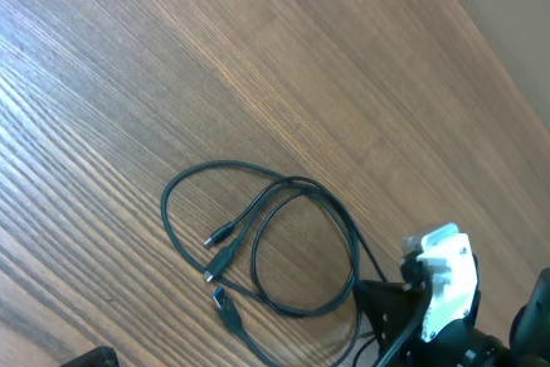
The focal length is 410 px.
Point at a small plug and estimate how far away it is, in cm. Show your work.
Position in the image: (227, 309)
Edge pixels: (216, 289), (238, 332)
Apparent size = sqrt((238 - 216)**2 + (332 - 289)**2) = 48 px
Physical size ~ 4.0 cm
Distance = focal length * physical size / apparent size = 410 * 4.0 / 48 = 34.2 cm
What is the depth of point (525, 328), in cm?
25.1
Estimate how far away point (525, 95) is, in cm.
63.1
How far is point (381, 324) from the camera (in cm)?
36.0
